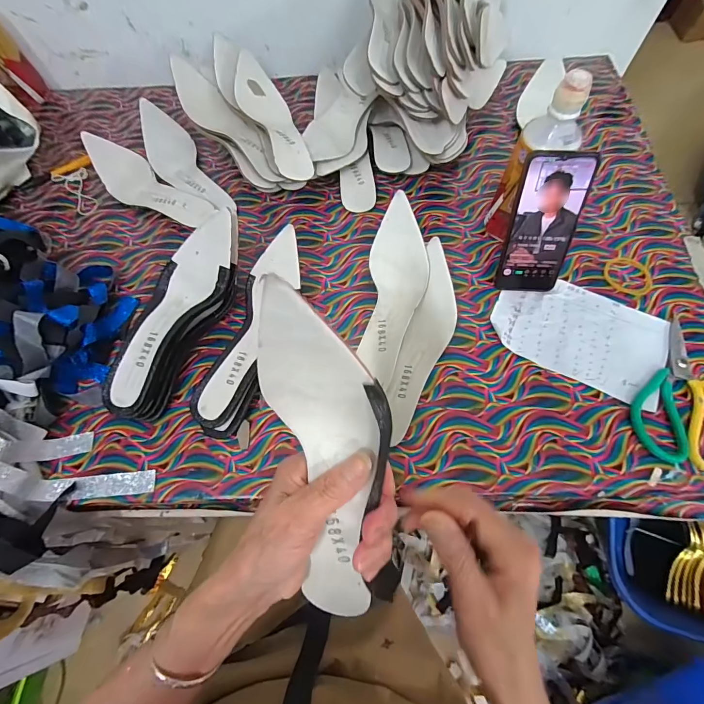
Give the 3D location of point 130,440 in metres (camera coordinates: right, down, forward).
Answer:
(-0.262, 0.105, 0.435)

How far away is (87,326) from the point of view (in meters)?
0.455

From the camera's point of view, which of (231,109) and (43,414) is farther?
(231,109)

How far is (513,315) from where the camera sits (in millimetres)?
475

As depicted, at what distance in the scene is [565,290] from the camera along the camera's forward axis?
0.490 metres

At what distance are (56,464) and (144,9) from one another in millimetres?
779

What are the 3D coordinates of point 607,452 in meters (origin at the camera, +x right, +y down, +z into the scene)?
(0.283, 0.112, 0.407)

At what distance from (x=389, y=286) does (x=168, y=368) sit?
0.289 meters

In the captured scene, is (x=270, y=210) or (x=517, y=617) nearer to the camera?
(x=517, y=617)

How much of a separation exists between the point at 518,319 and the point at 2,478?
2.008 feet

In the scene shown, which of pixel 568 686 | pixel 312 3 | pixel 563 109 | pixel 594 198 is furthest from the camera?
pixel 568 686

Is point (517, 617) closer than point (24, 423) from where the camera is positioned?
Yes

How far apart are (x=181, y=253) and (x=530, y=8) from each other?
745 millimetres

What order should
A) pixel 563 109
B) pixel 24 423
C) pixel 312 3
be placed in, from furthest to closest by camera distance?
pixel 312 3
pixel 24 423
pixel 563 109

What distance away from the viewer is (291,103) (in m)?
0.681

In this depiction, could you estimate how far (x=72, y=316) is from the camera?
1.503 ft

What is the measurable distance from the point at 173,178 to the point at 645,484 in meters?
0.779

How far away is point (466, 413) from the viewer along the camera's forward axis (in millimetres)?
430

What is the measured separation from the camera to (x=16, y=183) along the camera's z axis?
2.040ft

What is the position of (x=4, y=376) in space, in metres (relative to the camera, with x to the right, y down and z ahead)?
(-0.400, 0.028, 0.423)

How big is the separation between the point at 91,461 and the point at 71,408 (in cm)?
7.7

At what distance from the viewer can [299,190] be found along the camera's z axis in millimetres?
593

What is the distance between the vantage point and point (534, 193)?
419 millimetres
